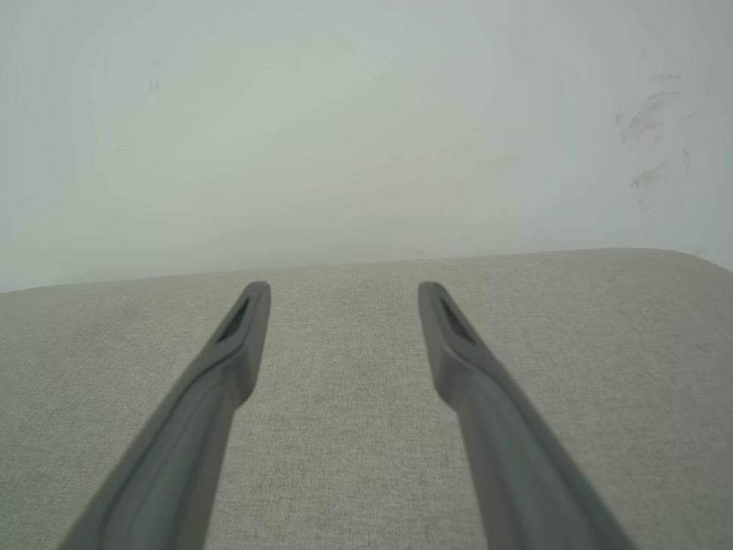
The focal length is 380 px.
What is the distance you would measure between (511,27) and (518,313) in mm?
399

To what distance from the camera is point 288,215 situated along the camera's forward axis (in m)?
0.66

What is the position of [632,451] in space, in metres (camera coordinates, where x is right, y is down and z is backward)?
(0.166, 0.110, -0.240)

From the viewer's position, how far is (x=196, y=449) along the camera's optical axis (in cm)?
6.5

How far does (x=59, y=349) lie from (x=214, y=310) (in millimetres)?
172

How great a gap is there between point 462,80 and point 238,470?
55.4 centimetres

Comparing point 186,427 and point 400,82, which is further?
point 400,82

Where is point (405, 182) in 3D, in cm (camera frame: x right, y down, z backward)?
(6.3, -15.3, -62.2)

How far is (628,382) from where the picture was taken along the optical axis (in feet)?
0.94

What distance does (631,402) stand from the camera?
271 millimetres

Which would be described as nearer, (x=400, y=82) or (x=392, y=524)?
(x=392, y=524)

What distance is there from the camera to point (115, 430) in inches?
10.97

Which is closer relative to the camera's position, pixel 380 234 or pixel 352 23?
pixel 352 23

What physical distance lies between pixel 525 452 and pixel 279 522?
0.684 feet

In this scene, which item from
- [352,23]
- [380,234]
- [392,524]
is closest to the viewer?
[392,524]

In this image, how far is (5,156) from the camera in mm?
638

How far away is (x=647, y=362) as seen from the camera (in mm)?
302

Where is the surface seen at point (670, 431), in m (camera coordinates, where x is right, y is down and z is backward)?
(0.198, 0.102, -0.249)

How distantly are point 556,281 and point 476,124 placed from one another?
0.28 m

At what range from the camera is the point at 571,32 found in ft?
1.65

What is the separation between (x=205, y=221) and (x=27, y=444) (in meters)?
0.47

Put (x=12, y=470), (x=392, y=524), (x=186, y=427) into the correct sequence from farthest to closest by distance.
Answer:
(x=12, y=470)
(x=392, y=524)
(x=186, y=427)

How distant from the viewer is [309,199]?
0.65 meters
